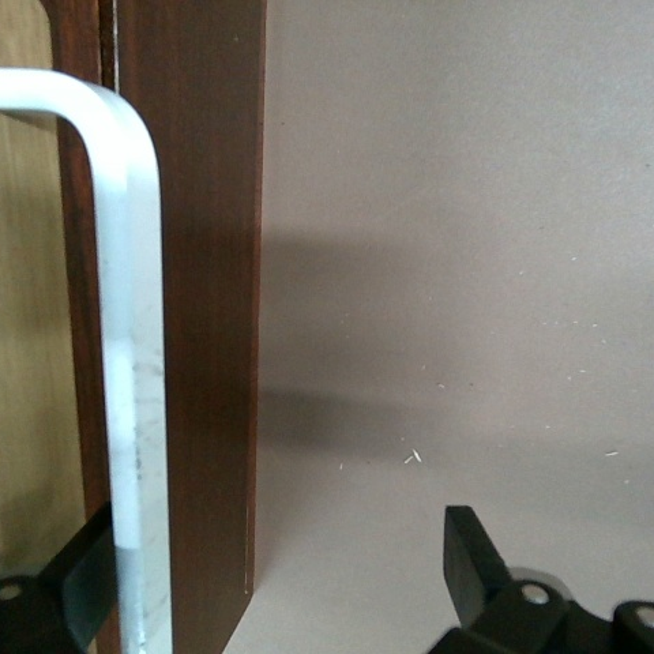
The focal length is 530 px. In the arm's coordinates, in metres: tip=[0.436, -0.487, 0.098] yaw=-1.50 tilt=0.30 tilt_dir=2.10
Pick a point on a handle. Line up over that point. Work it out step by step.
Handle: pixel (132, 353)
Spot straight below the gripper: (360, 406)
Error right in the picture ~ -0.014 m
Error up in the picture ~ 0.070 m
Picture right, in the arm's axes = (cos(yaw), sin(yaw)) = (cos(-1.50), sin(-1.50)) = (0.071, -0.997)
Picture up, in the arm's axes = (-sin(yaw), cos(yaw)) = (0.997, 0.071)
Move = error right * picture right + error up * picture up = -0.014 * (0.071, -0.997) + 0.070 * (0.997, 0.071) = (0.069, 0.019) m
Target = tip + move = (0.436, -0.487) + (0.069, 0.019) = (0.505, -0.468) m
Distance to move = sqrt(0.069**2 + 0.019**2) = 0.072 m
Lined up before moving (within 0.02 m)? 0.072 >= 0.02, so no
